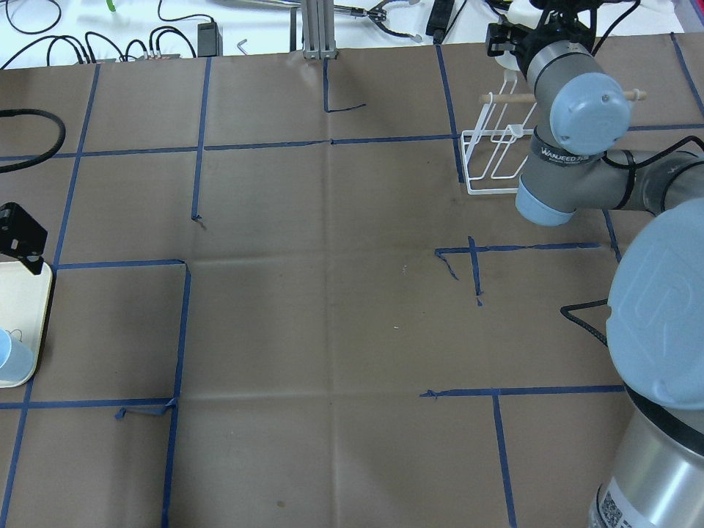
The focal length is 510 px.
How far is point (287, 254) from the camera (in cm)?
89.4
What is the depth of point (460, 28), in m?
1.197
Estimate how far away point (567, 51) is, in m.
0.596
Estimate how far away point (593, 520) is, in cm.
39.4
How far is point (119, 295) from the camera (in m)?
0.875
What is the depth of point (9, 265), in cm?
90.6
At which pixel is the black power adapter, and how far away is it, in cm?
(209, 39), 121.0 cm
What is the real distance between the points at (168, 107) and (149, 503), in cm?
73.4
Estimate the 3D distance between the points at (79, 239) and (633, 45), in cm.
114.8
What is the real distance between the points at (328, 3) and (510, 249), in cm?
55.8
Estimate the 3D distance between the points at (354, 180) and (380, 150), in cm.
8.3
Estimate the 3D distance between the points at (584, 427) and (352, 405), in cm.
34.0
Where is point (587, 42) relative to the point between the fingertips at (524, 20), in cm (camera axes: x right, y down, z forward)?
1.5, 10.0, -15.3
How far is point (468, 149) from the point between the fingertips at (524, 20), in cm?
22.4
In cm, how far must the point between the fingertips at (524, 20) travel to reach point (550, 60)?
22.6
